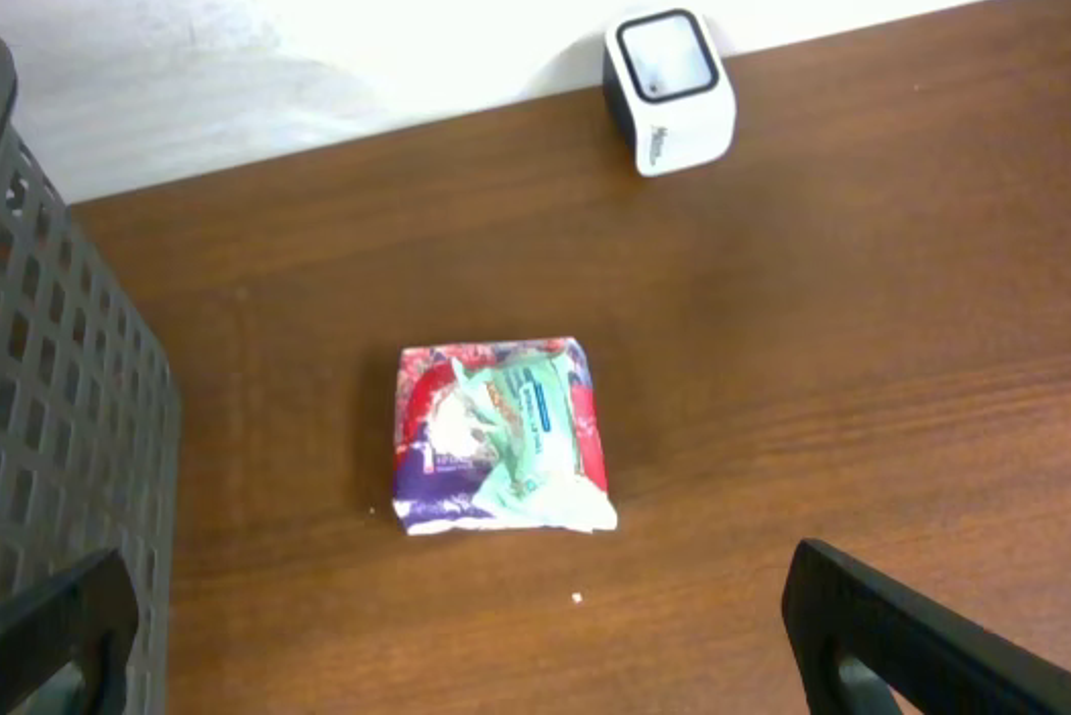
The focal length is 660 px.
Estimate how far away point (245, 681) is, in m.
0.42
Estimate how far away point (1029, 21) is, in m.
0.64
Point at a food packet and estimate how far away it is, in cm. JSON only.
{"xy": [499, 469], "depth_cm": 39.4}
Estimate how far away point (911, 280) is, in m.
0.51
